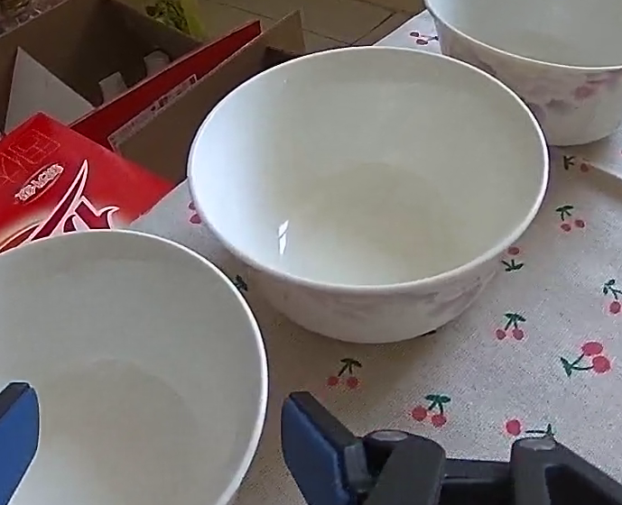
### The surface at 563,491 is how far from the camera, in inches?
3.4 inches

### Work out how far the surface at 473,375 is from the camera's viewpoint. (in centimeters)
20.7 centimeters

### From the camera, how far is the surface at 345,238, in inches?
9.8 inches

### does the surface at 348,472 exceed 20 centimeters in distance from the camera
No

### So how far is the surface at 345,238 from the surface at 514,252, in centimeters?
6.3 centimeters

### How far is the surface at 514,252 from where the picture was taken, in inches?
9.4 inches

